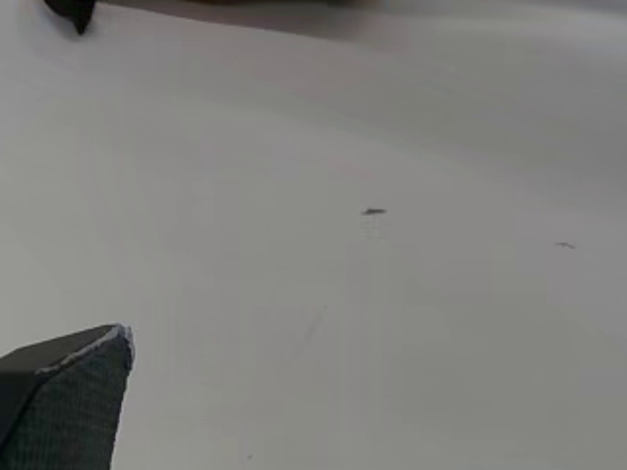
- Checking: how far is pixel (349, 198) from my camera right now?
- 0.258 m
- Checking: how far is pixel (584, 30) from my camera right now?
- 0.333 m
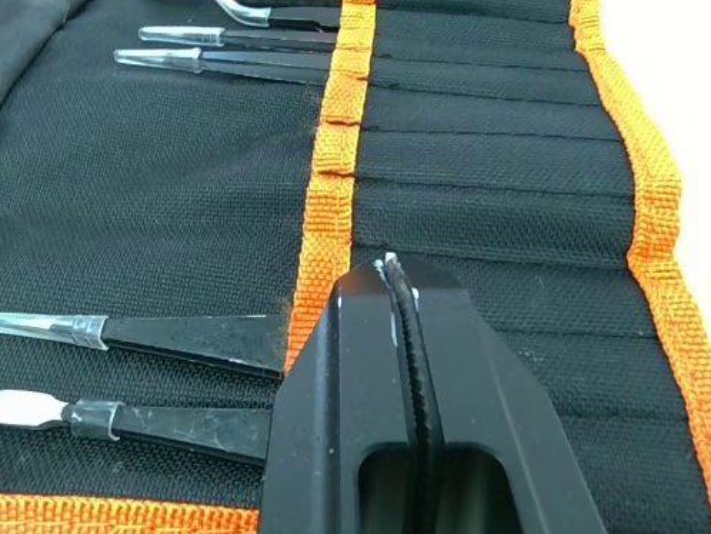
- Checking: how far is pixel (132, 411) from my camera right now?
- 0.092 m
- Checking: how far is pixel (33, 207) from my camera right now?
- 0.123 m
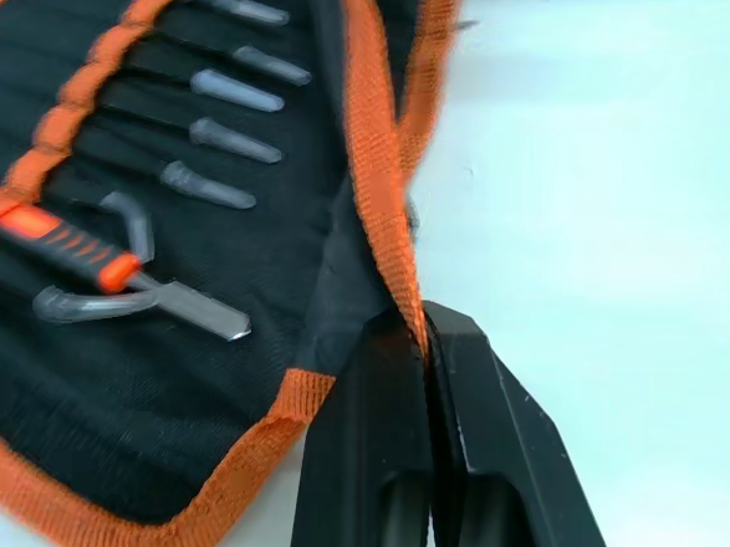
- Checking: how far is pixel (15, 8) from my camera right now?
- 0.162 m
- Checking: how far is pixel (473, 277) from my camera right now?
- 0.114 m
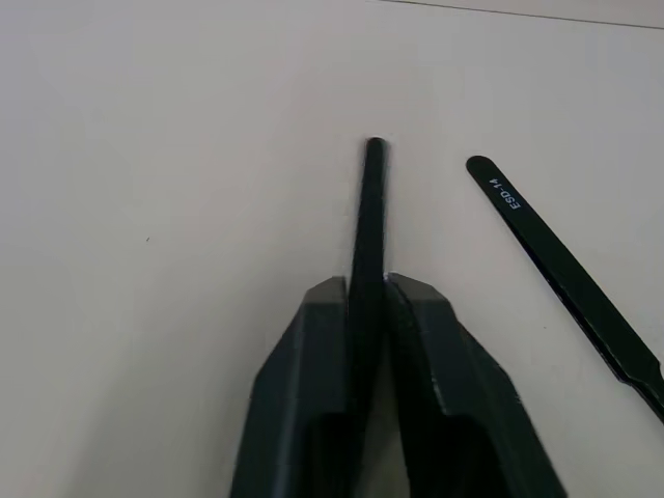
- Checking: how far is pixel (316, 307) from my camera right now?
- 0.073 m
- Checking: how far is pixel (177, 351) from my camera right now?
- 0.096 m
